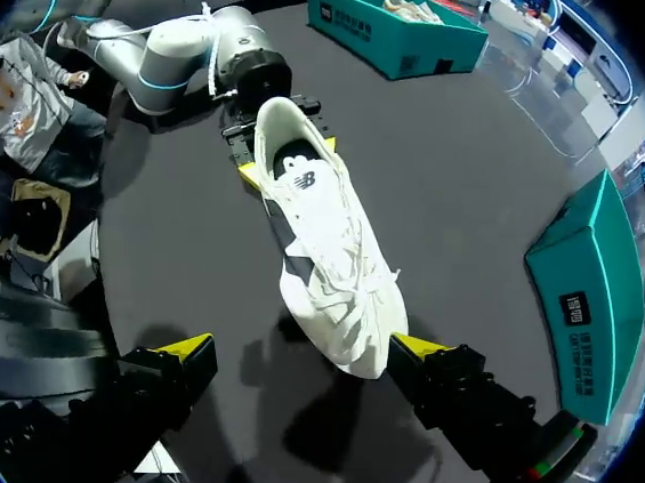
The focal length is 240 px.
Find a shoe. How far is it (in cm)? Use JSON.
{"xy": [340, 294], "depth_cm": 18.4}
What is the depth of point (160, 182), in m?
0.33
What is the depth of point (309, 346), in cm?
25.5
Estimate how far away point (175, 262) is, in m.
0.29
